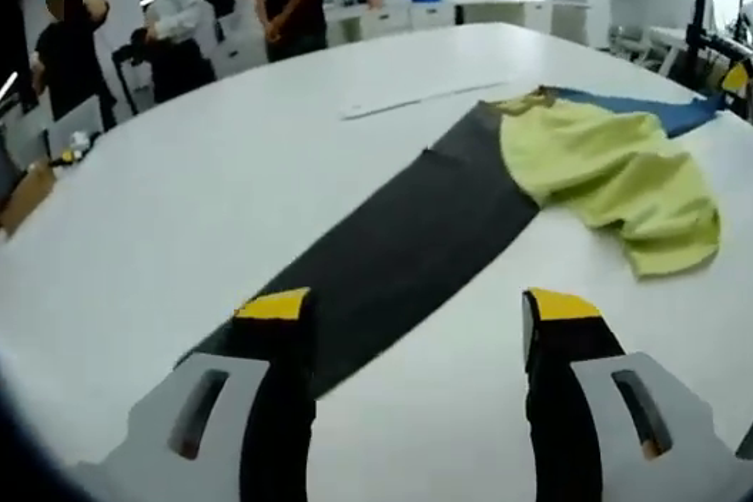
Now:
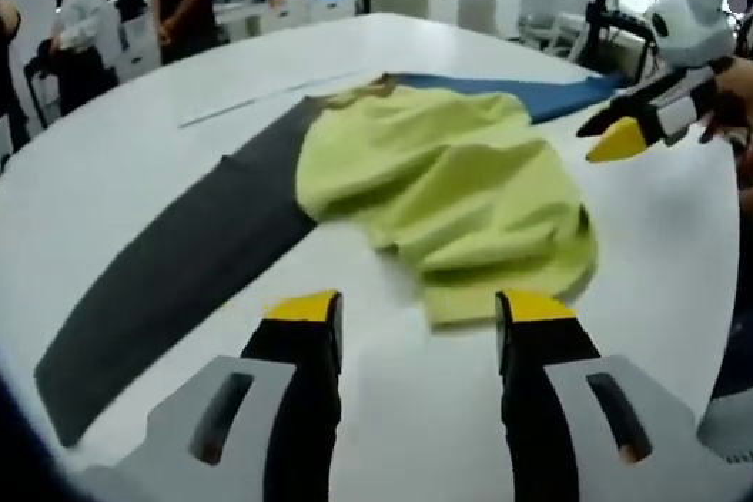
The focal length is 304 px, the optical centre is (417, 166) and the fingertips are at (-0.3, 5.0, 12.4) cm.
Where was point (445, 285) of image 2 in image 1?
[640, 251]
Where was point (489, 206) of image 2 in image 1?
[660, 198]
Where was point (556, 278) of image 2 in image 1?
[698, 250]
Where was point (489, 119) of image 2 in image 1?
[643, 133]
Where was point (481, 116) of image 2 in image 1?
[638, 130]
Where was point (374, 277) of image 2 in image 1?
[593, 246]
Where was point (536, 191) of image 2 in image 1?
[688, 189]
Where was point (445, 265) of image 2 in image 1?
[644, 237]
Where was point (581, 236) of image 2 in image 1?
[713, 222]
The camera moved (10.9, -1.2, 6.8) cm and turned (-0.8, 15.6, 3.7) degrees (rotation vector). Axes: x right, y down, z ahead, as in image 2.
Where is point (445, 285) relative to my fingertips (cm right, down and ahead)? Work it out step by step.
In image 1: (640, 251)
Lens distortion: too large to triangulate
Depth ~ 15.9 cm
Right of the camera ~ 1.5 cm
Down from the camera ~ 6.6 cm
Offset = (right, down, depth) - fingertips = (1.5, 6.6, 15.9) - (-0.3, 5.0, 12.4) = (1.8, 1.6, 3.5) cm
Between the fingers? no
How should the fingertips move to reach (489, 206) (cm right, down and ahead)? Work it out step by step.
In image 1: (660, 198)
Lens distortion: too large to triangulate
Depth ~ 18.9 cm
Right of the camera = (x - centre x) * depth / focal length = (489 - 417) * 18.9 / 304 = 4.5 cm
Down from the camera = (y - centre y) * depth / focal length = (206 - 166) * 18.9 / 304 = 2.5 cm
Offset = (right, down, depth) - fingertips = (4.5, 2.5, 18.9) - (-0.3, 5.0, 12.4) = (4.8, -2.5, 6.5) cm
Between the fingers? no
